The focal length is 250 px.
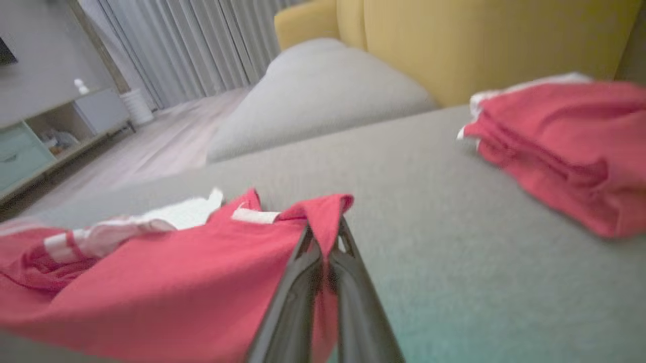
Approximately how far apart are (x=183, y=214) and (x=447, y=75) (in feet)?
1.829

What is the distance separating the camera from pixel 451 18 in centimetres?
45.8

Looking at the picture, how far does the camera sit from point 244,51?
10.130 ft

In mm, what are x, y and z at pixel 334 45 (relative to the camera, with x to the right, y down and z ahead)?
(71, -1038, 1634)

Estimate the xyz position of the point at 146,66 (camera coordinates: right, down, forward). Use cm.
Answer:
(-228.4, -173.9, 312.0)

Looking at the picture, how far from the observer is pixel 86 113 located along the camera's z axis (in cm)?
202.8

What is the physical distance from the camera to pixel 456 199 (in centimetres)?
18.9

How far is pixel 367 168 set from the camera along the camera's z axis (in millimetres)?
249

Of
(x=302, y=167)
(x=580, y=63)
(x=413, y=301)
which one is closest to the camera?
(x=413, y=301)

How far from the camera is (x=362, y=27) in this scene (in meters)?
1.327

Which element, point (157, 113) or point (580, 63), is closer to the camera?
point (580, 63)

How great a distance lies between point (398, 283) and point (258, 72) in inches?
143.69

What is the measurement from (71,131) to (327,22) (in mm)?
2454

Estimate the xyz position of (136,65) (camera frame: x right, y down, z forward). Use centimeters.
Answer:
(-241.4, -174.8, 310.1)

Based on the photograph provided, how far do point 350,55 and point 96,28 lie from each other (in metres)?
3.368

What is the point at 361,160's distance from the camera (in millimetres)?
268

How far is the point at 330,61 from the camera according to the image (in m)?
0.960

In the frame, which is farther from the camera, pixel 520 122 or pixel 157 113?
pixel 157 113

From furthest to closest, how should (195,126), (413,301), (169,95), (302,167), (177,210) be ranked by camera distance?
(169,95), (195,126), (302,167), (177,210), (413,301)

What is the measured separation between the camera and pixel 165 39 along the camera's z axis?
2.967 metres

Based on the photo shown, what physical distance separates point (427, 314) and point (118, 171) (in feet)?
7.057

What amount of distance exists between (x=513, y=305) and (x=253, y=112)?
642mm
